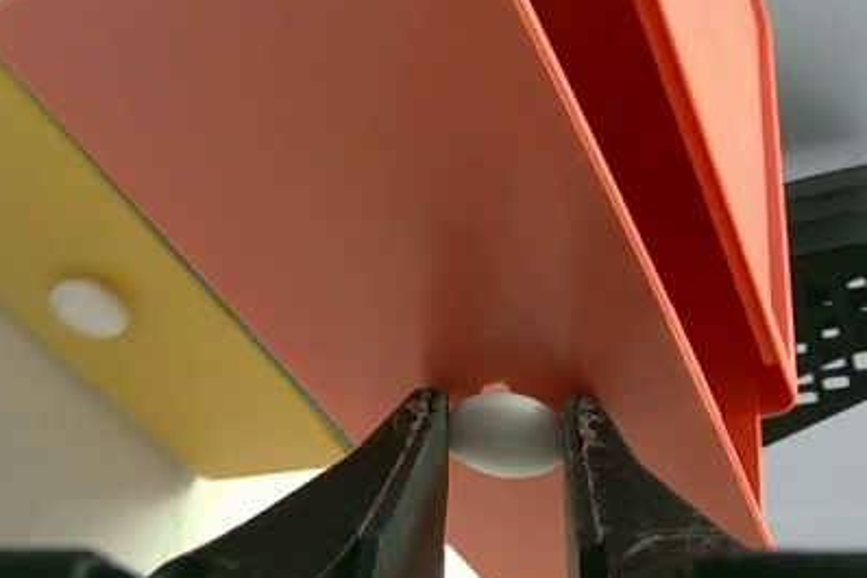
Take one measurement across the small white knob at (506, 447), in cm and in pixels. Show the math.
Actual size ≈ 1.6 cm
Opposite edges: (506, 391), (506, 478)
Size in pixels = 478 − 391 = 87 px
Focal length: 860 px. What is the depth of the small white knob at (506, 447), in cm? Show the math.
Depth = focal length × actual size / size in pixels = 860 × 1.6 / 87 = 15.8 cm
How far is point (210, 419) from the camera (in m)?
0.29
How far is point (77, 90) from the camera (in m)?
0.12
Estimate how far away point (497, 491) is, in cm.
17.7
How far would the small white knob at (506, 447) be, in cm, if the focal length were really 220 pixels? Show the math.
Depth = focal length × actual size / size in pixels = 220 × 1.6 / 87 = 4.0 cm
